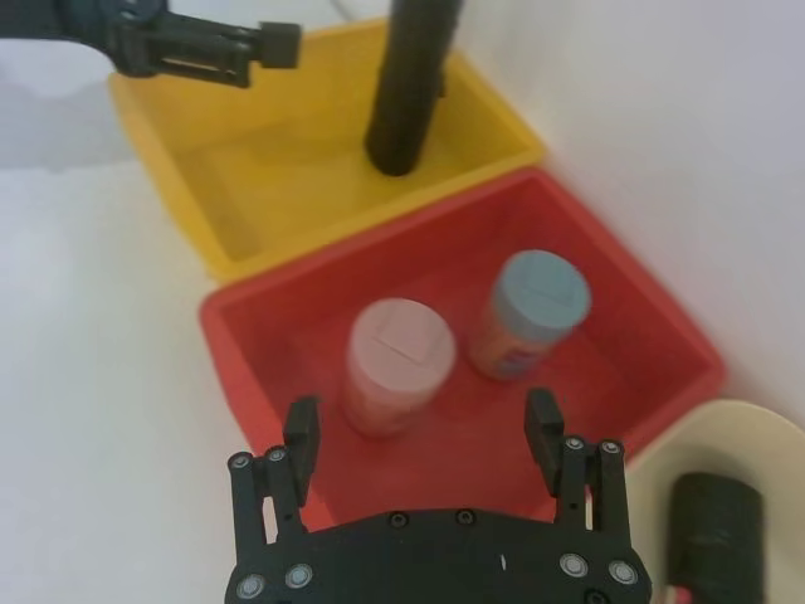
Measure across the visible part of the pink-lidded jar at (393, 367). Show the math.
Real span ≈ 4.7 cm
Opposite edges: (347, 364), (449, 372)
Span in the image = √((449 - 347)² + (372 - 364)²) = 102 px
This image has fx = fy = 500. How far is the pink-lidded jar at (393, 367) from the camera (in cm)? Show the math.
Distance = focal length · real span / span in the image = 500 · 4.7 / 102 = 23.0 cm
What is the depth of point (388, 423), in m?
0.261
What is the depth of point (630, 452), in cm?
23.6
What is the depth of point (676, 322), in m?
0.288
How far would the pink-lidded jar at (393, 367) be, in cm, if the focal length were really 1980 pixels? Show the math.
Distance = focal length · real span / span in the image = 1980 · 4.7 / 102 = 91.2 cm
